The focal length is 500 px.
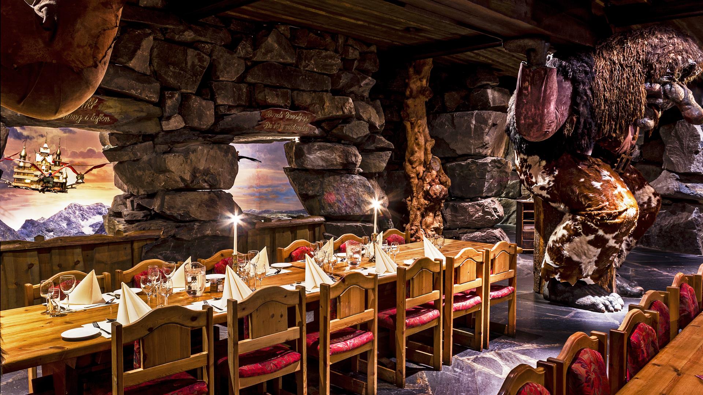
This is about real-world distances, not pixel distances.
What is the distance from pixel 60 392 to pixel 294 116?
147 inches

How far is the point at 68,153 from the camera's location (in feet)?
18.8

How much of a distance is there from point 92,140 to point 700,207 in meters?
8.83

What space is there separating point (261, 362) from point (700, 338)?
2.06 m

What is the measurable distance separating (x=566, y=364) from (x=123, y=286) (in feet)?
6.15

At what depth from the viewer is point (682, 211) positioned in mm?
8039

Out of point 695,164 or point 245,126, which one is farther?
point 695,164

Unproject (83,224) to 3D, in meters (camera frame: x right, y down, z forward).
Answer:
(-3.13, 0.32, 5.84)

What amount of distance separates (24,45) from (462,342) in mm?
3770

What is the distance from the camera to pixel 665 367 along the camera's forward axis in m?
1.97

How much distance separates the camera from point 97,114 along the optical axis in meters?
4.20

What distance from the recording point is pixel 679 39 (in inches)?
167

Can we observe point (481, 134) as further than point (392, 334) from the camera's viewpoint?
Yes

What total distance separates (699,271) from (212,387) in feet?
9.80

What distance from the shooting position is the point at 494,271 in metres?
3.89

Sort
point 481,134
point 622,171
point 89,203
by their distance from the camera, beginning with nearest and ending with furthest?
point 622,171
point 89,203
point 481,134

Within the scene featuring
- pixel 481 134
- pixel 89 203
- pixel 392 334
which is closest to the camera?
pixel 392 334

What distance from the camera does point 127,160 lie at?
4691 mm

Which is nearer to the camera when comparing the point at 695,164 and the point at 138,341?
the point at 138,341

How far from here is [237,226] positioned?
17.3 ft

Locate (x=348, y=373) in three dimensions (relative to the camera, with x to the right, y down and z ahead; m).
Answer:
(-0.02, 1.20, 3.42)

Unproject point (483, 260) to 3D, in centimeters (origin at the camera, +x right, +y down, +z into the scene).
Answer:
(98, 47, 373)

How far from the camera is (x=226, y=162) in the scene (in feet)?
16.8
